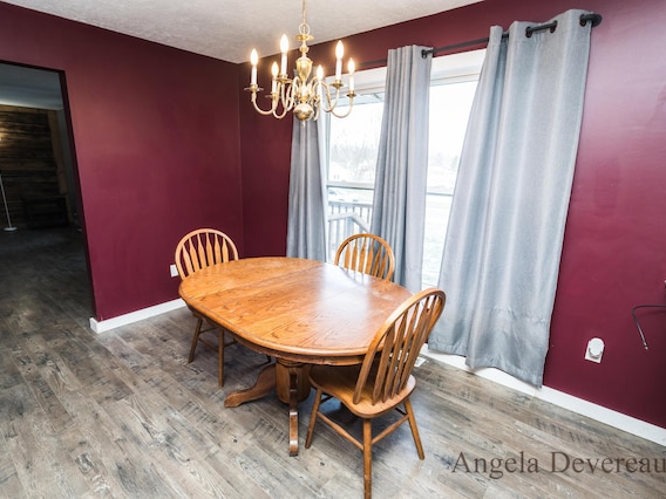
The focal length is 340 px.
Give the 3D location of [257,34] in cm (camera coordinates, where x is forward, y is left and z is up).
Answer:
(258, 58, 164)

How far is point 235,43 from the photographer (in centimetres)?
279

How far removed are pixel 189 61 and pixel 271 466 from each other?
322 centimetres

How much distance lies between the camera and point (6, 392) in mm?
1973

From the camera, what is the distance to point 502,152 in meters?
2.04

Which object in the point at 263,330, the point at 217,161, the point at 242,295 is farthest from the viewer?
the point at 217,161

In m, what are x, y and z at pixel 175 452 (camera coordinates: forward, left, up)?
(1.64, 0.77, -1.00)

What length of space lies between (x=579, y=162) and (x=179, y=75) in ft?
10.1

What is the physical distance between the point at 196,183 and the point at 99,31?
134 centimetres

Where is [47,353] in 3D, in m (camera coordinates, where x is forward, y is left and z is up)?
(2.41, 2.10, -0.76)

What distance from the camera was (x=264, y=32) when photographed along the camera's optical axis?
8.31 ft

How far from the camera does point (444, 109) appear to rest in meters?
2.49

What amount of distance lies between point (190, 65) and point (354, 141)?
5.37ft

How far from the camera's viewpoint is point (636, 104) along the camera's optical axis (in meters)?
1.74

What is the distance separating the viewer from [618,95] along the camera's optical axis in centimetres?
178

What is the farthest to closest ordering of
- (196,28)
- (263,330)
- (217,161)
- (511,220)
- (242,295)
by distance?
(217,161), (196,28), (511,220), (242,295), (263,330)

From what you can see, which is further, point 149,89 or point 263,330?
point 149,89

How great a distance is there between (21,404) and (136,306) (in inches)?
46.5

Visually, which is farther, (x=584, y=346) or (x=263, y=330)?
(x=584, y=346)

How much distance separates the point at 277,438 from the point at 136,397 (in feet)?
3.05

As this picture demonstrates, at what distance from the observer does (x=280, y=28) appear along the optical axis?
2.48 metres

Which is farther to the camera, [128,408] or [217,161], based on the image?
[217,161]

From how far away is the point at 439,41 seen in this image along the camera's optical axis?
7.38ft
